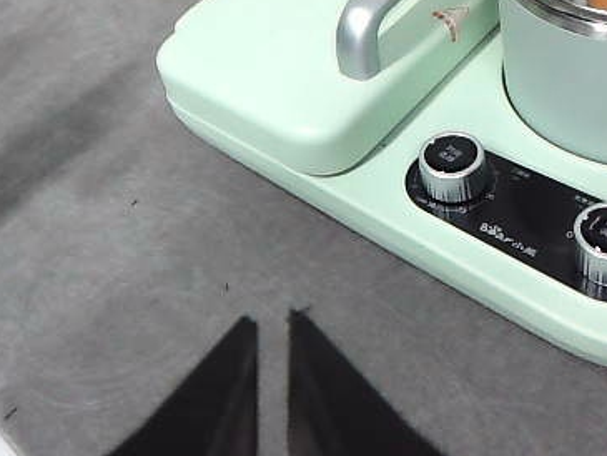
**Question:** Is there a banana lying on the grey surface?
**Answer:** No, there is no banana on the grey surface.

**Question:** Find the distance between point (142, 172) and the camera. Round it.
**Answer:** roughly 54 centimeters

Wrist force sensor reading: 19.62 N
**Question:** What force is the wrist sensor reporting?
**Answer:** The wrist sensor is reporting a force of 19.62 N.

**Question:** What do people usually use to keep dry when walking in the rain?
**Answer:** An umbrella or a raincoat

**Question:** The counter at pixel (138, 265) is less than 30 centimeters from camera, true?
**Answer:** no

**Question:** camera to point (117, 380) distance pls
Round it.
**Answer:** roughly 44 centimeters

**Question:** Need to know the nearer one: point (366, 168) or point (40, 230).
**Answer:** point (366, 168)

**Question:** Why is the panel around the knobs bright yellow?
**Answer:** The panel around the knobs is actually black, not yellow.

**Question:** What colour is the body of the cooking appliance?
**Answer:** Pale mint green

